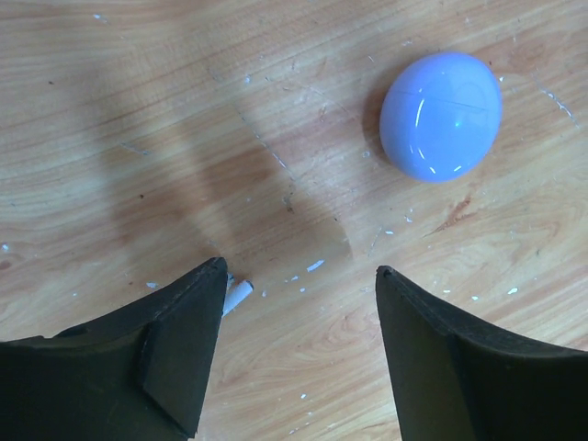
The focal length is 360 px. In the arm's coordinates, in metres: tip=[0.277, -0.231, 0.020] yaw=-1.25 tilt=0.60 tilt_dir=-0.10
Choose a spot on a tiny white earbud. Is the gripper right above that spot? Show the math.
Tiny white earbud: at (238, 295)
Where the gripper would land: (291, 257)
Offset right in the picture ≈ -0.024 m
Offset up in the picture ≈ -0.016 m
Picture right, in the arm's axes = (cos(yaw), sin(yaw)) = (cos(-1.25), sin(-1.25)) = (0.315, -0.949)
Picture up, in the arm's axes = (-sin(yaw), cos(yaw)) = (0.949, 0.315)
Move = offset right × picture right + offset up × picture up = -0.024 × (0.315, -0.949) + (-0.016) × (0.949, 0.315) = (-0.023, 0.018) m
New position = tip + move = (0.277, -0.231) + (-0.023, 0.018) = (0.254, -0.213) m
Length of the move = √((-0.023)² + 0.018²) = 0.029 m
Lined up (within 0.02 m)? 0.029 ≥ 0.02, so no
